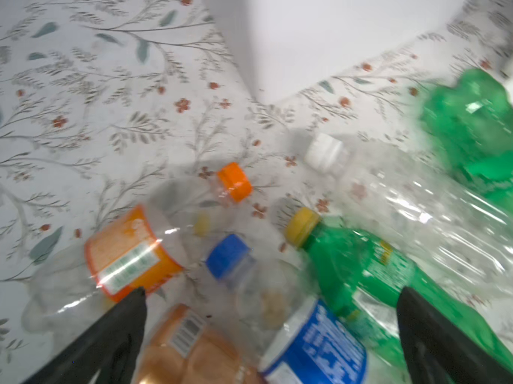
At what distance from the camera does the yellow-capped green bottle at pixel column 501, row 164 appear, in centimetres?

19.2 cm

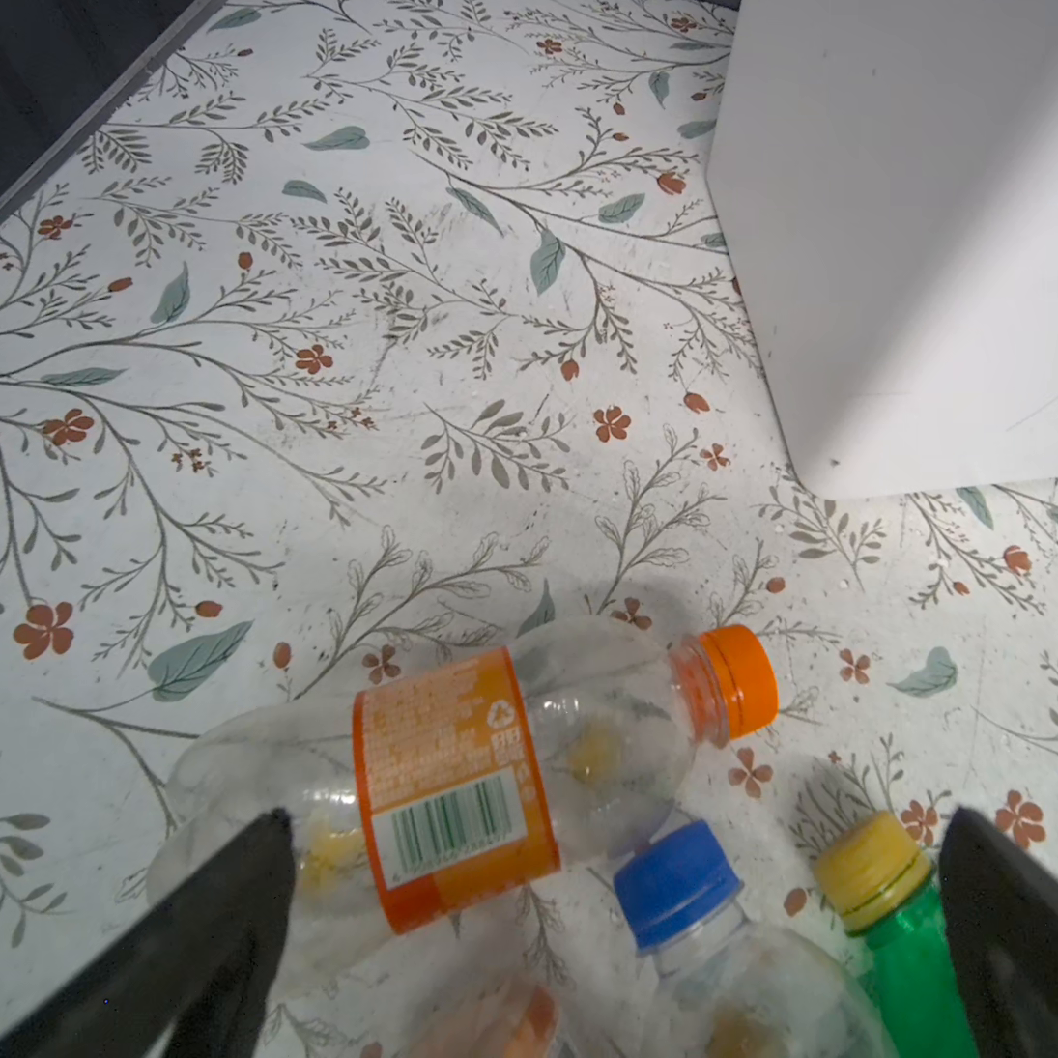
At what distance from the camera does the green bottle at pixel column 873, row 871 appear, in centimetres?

18.4 cm

